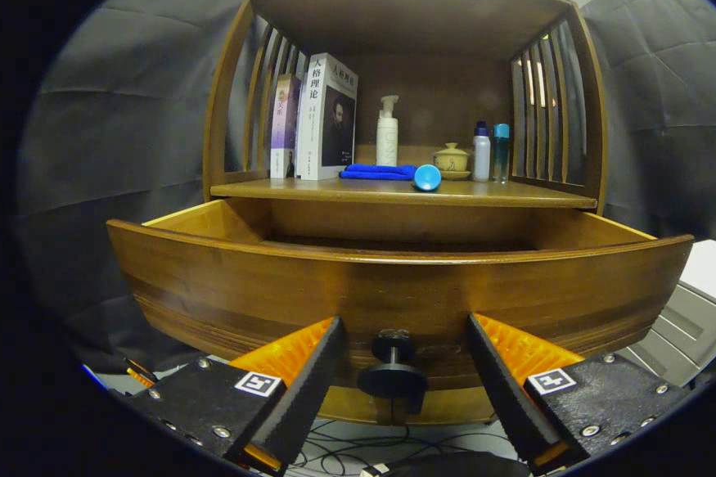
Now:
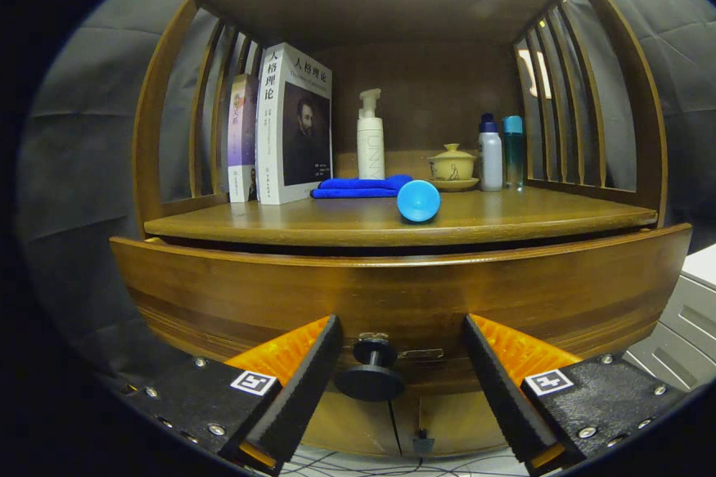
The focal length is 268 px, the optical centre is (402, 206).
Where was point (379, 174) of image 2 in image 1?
[392, 163]
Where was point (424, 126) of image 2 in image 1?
[423, 125]
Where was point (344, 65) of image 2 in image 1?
[367, 71]
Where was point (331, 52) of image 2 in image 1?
[361, 66]
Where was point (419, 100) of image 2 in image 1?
[426, 109]
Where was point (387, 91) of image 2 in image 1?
[403, 96]
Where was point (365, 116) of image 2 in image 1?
[384, 116]
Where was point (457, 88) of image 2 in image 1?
[455, 102]
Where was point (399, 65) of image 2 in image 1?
[413, 81]
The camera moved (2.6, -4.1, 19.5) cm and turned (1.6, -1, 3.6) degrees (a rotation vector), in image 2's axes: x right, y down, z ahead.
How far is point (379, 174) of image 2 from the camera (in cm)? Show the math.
Same point in image 1: (392, 163)
Lens distortion: too large to triangulate
Depth ≈ 43.2 cm
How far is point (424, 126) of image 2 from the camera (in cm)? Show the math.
Same point in image 1: (423, 125)
Lens distortion: too large to triangulate
Depth ≈ 52.7 cm
